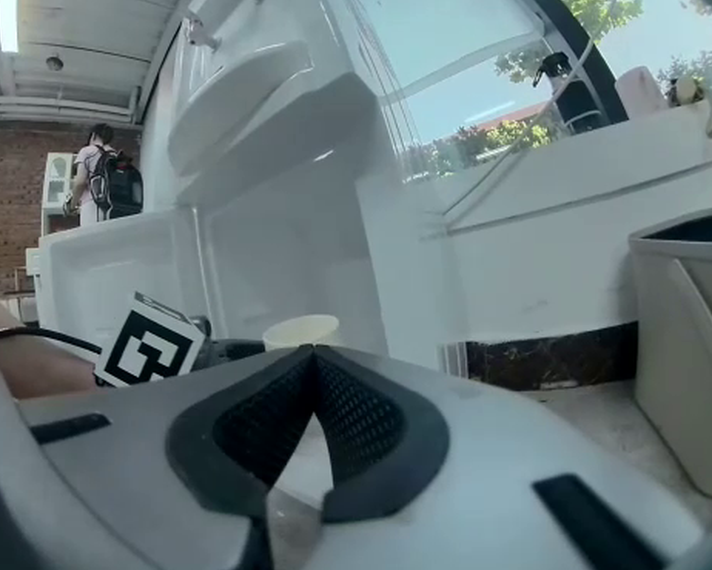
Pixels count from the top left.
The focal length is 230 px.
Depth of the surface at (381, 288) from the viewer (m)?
0.179 m
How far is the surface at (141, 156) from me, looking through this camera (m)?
2.048 m
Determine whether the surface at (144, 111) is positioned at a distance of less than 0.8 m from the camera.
no
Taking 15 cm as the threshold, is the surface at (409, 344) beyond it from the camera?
yes
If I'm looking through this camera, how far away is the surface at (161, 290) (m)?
0.283 m
